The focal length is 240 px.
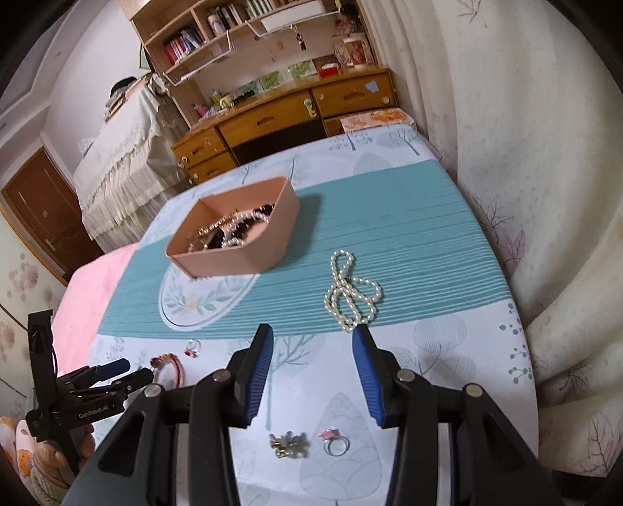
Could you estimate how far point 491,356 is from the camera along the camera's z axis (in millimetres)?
132

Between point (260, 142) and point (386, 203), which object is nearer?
point (386, 203)

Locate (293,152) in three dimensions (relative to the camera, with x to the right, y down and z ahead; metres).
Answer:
(-0.040, -0.242, 0.458)

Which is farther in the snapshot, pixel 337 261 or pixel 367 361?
pixel 337 261

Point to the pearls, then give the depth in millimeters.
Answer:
(351, 292), 208 millimeters

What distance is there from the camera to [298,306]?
0.732ft

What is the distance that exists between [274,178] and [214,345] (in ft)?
0.73

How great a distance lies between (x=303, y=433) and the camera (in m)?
0.15

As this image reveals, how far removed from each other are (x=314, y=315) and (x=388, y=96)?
1004mm

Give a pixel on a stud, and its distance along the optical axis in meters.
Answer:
(290, 444), 0.143 meters

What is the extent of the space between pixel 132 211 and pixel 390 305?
71.08 inches

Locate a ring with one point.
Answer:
(335,440)

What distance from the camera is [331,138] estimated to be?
446 mm

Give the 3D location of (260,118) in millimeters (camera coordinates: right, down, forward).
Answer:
(-242, -695, 935)

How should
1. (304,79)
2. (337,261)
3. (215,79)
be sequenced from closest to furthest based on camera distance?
(337,261) < (304,79) < (215,79)

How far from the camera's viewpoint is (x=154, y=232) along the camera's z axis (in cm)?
48.7

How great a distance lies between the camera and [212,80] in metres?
1.14

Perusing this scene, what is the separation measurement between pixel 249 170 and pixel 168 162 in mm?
1087

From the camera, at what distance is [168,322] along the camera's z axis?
0.27m

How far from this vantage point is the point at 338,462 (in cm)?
12.7
